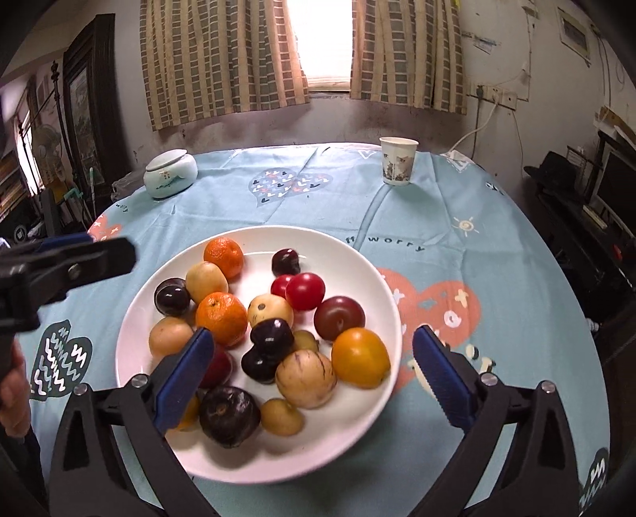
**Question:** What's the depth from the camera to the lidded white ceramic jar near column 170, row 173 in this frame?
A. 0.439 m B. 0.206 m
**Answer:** A. 0.439 m

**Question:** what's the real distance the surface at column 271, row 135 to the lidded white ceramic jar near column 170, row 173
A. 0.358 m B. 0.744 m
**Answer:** B. 0.744 m

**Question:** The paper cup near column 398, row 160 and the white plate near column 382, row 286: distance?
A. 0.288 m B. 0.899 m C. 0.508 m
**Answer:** A. 0.288 m

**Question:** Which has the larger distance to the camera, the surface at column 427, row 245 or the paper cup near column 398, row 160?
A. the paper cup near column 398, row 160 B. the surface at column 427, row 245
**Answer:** A. the paper cup near column 398, row 160

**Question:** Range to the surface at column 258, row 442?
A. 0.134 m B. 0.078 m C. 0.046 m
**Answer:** A. 0.134 m

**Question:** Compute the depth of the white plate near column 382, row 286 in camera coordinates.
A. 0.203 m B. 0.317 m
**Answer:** A. 0.203 m

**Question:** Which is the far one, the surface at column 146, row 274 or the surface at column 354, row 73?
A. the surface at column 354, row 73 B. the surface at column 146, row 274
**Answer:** A. the surface at column 354, row 73

